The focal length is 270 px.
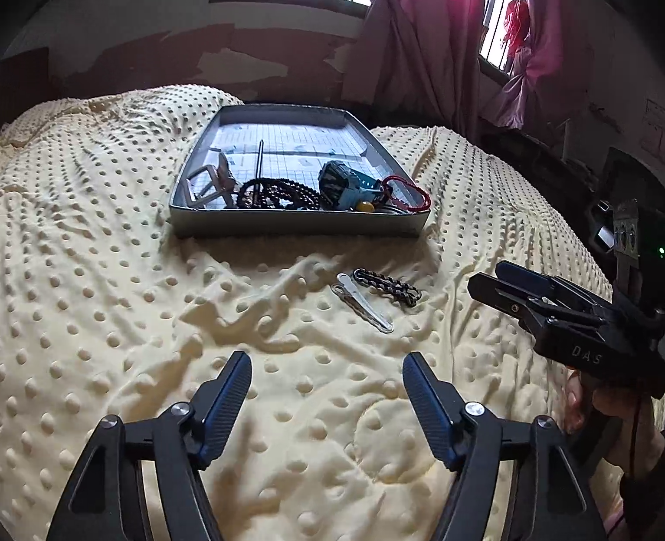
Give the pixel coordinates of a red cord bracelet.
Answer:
(412, 192)

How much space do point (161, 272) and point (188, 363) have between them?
0.084 meters

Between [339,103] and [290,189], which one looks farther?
[339,103]

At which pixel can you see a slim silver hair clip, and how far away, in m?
(361, 301), 0.194 m

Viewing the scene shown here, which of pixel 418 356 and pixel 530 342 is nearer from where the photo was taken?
pixel 418 356

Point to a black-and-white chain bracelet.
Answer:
[387,286]

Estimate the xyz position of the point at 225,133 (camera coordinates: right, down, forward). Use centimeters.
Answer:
(-17.4, -22.7, 37.4)

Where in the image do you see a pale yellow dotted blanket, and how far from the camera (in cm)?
(114, 288), 13.5 cm

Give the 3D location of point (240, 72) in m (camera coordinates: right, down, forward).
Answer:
(-0.372, -0.827, 0.832)

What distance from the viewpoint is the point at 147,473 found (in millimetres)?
72

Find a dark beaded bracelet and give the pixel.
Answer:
(279, 192)

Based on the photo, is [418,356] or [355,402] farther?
[355,402]

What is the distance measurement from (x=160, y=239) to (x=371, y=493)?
0.235 m

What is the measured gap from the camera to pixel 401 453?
11.1 cm

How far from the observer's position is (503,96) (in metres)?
0.957

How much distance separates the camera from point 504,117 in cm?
96.8

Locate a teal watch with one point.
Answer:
(345,186)

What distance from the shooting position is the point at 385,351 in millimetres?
164

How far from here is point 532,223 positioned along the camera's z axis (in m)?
0.371

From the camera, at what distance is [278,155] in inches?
13.28

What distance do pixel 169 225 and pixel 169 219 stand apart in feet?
0.033

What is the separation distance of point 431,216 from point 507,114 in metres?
1.242

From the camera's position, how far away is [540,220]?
0.375 metres
